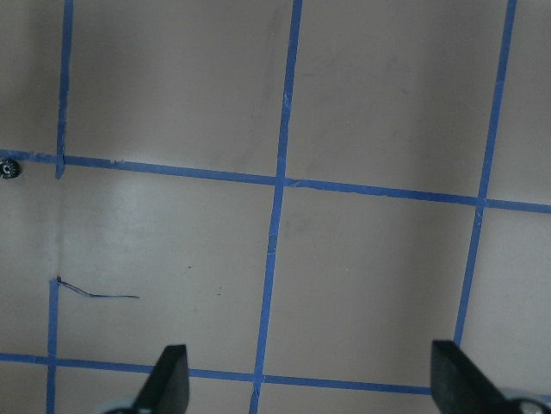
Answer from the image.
Q: What is the forward (approach-axis) distance from the jaw tips to the small black toothed bearing gear in m? Roughly is fine. Leave out the unit.
A: 0.29
Q: In the gripper's own frame, what is the left/right and up/down move toward the small black toothed bearing gear in m? Roughly is fine.
A: left 0.31 and up 0.07
